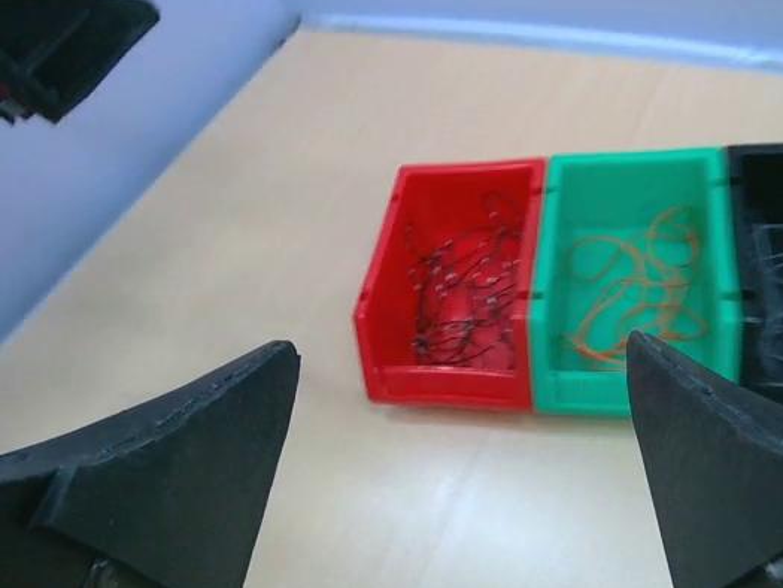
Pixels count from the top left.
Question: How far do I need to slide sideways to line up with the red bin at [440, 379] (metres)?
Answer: 0.020 metres to the left.

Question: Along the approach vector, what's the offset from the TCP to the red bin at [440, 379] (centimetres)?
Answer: About 12.0 centimetres.

